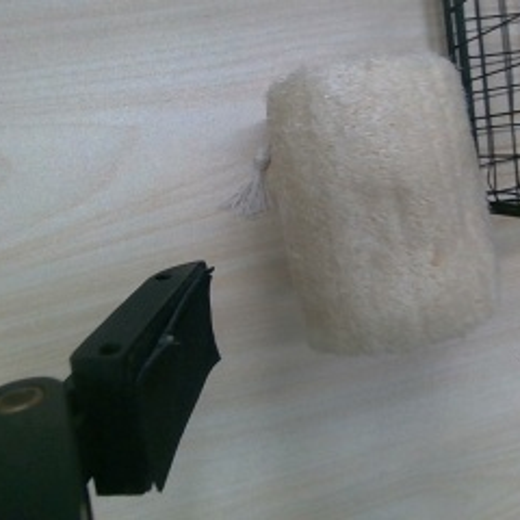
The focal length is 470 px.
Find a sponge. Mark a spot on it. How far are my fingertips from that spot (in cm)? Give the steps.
Where the fingertips would meet: pixel (367, 291), depth ≈ 11.4 cm
Sponge: pixel (378, 206), depth ≈ 11.9 cm
Ahead = object depth − fingertip depth = 11.9 − 11.4 = 0.5 cm
Right of the fingertips ≈ 0.3 cm
Down from the fingertips ≈ -2.1 cm
Straight-line distance = √(ahead² + right² + down²) = √(0.5² + 0.3² + (-2.1)²) = 2.2 cm
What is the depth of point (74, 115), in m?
0.15
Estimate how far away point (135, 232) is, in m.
0.17
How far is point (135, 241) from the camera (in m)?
0.17
